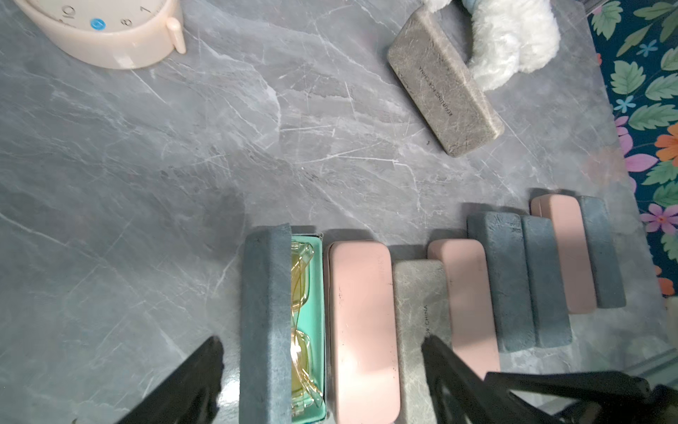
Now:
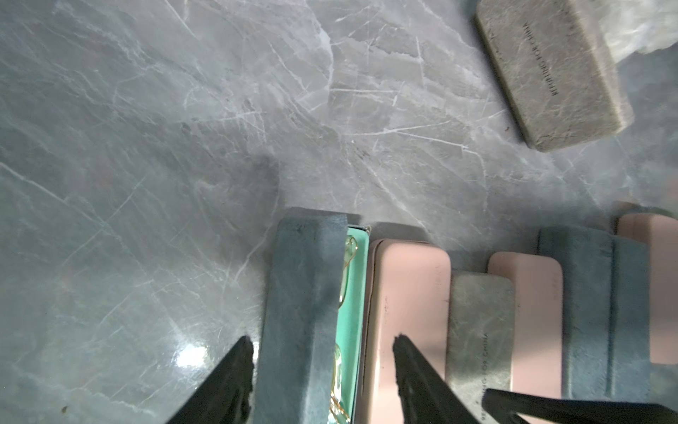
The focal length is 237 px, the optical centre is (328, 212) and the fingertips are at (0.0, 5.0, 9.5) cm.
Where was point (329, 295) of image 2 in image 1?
[282, 282]
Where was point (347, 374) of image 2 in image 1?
[317, 357]
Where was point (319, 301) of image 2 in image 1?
[274, 288]
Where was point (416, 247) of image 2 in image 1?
[360, 244]
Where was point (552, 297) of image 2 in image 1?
[478, 270]
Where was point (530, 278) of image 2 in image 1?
[458, 257]
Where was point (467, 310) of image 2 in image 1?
[407, 289]
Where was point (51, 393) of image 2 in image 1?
[62, 408]
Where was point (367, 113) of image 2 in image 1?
[312, 144]
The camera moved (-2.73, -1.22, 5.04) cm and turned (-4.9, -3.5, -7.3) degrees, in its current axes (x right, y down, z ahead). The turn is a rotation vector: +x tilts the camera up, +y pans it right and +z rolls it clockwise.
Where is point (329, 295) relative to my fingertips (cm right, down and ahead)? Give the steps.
In image 1: (282, 282)
Lens distortion: small
With the camera's turn undone = (282, 282) rotated by (4.9, 3.5, 7.3) degrees = (291, 255)
Parallax in y = 255 − 295 = -40 px
Pixels from centre = 255 − 212 = 43 px
Depth = (focal length × move down − pixels from centre × move ahead) / parallax = (237 × (-1.22) − 43 × 5.04) / (-40) = (-289.14 − 216.72) / (-40) = -505.86 / (-40) = 12.6 cm
Right of the camera ≈ 0.1 cm
Down from the camera ≈ 4.1 cm
Offset = (right, down, depth) − fingertips = (0.1, 4.1, 12.6) − (0.0, 5.0, 9.5) = (0.1, -0.9, 3.1) cm
Between the fingers? no
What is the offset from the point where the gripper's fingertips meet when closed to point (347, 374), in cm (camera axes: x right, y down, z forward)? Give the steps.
In image 1: (317, 357)
Lens distortion: small
With the camera's turn undone = (317, 357) rotated by (4.9, 3.5, 7.3) degrees = (315, 329)
Parallax in y = 329 − 374 = -45 px
Pixels from centre = 329 − 212 = 117 px
Depth = (focal length × move down − pixels from centre × move ahead) / parallax = (237 × (-1.22) − 117 × 5.04) / (-45) = (-289.14 − 589.68) / (-45) = -878.82 / (-45) = 19.5 cm
Right of the camera ≈ 1.6 cm
Down from the camera ≈ 12.4 cm
Offset = (right, down, depth) − fingertips = (1.6, 12.4, 19.5) − (0.0, 5.0, 9.5) = (1.6, 7.4, 10.0) cm
Between the fingers? no
